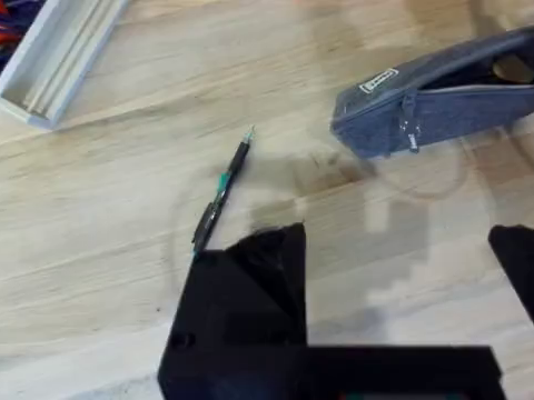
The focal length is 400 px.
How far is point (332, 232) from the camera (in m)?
0.444
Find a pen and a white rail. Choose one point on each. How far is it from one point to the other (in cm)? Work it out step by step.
Pen: pixel (223, 199), depth ≈ 43.2 cm
White rail: pixel (55, 56), depth ≈ 41.6 cm
Gap across the image ≈ 22.4 cm
Depth gap = 43.2 - 41.6 = 1.6 cm
Distance = √(gap across the image² + depth gap²) = √(22.4² + 1.6²) = 22.5 cm
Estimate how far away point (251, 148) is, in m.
0.439
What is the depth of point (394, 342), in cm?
44.8
